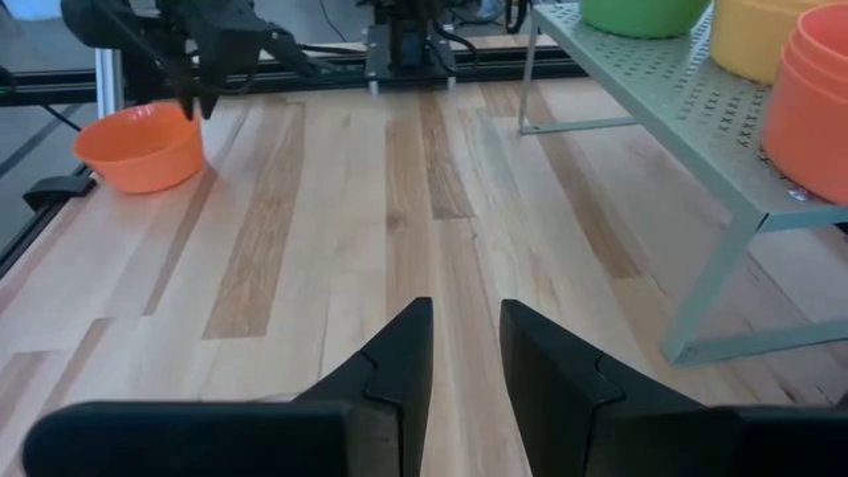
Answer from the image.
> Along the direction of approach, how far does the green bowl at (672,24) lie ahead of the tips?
27.3 centimetres
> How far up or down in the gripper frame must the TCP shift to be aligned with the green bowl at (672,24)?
up 9.8 centimetres
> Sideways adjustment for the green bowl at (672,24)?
right 17.9 centimetres
